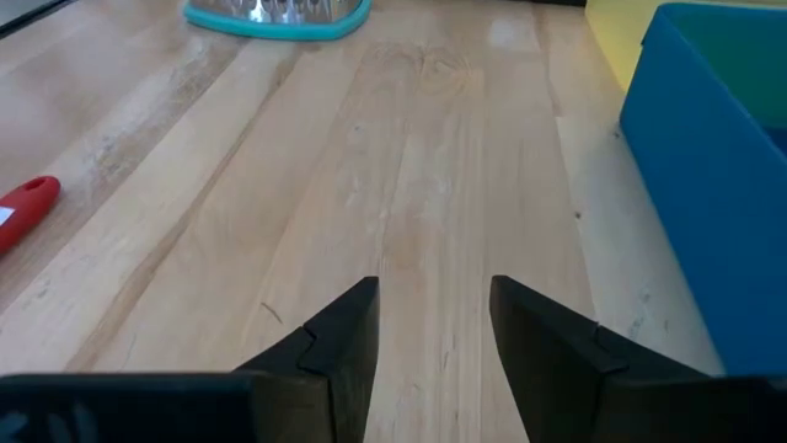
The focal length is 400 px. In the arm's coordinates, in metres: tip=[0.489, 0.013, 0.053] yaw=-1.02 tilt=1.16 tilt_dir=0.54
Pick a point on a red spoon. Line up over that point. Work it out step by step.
Red spoon: pixel (26, 204)
Where the gripper would land: (419, 378)
Error right in the picture ≈ -0.175 m
Error up in the picture ≈ 0.068 m
Picture right, in the arm's axes = (cos(yaw), sin(yaw)) = (cos(-1.02), sin(-1.02)) = (0.523, -0.852)
Picture up, in the arm's axes = (-sin(yaw), cos(yaw)) = (0.852, 0.523)
Move = error right × picture right + error up × picture up = -0.175 × (0.523, -0.852) + 0.068 × (0.852, 0.523) = (-0.034, 0.185) m
Goal = tip + move = (0.489, 0.013) + (-0.034, 0.185) = (0.455, 0.198) m
Length of the move = √((-0.034)² + 0.185²) = 0.188 m
Lined up already (within 0.02 m)? 0.188 ≥ 0.02, so no
